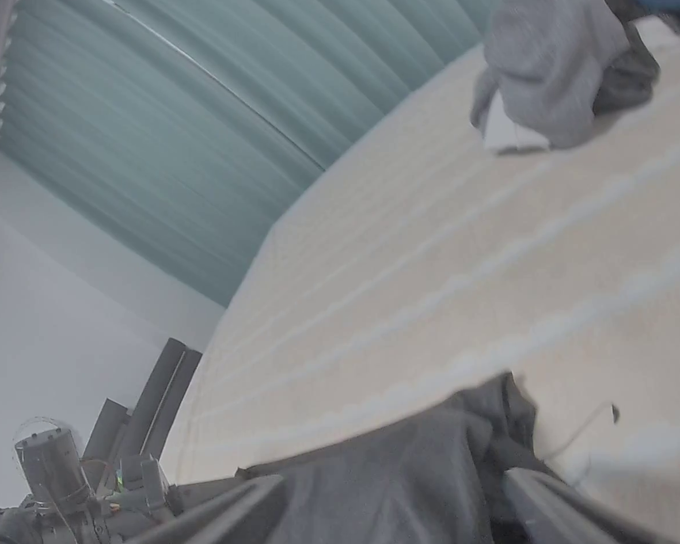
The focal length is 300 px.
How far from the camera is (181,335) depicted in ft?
7.47

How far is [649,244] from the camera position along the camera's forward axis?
114 millimetres

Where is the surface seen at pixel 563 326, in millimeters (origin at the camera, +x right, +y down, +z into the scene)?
(122, 26, 134)

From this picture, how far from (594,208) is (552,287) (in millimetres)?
70

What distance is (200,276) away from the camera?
237.3cm

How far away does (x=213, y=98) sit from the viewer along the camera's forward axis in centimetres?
141.7

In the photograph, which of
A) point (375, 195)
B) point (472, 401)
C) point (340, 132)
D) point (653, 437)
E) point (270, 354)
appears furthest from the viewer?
point (340, 132)

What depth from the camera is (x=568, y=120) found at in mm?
190

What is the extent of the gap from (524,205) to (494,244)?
0.145ft

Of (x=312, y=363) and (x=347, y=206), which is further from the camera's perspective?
(x=347, y=206)

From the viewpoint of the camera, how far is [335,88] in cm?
130.9

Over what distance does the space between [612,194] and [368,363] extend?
23.5 cm

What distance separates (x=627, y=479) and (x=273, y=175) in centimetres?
179.3

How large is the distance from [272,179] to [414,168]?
136.3 centimetres

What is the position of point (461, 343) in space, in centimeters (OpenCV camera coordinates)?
(8.2, 4.7, 18.6)

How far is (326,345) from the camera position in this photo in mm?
334

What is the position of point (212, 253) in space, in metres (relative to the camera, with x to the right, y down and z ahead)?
(-0.939, -0.157, 2.172)

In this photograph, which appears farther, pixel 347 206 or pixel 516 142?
pixel 347 206

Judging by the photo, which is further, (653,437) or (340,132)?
(340,132)

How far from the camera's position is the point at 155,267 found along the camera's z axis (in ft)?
7.79

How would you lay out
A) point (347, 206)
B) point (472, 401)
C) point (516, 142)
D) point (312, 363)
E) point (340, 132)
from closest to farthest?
point (472, 401), point (516, 142), point (312, 363), point (347, 206), point (340, 132)

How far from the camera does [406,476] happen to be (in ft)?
0.42

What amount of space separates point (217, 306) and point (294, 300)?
2.33m
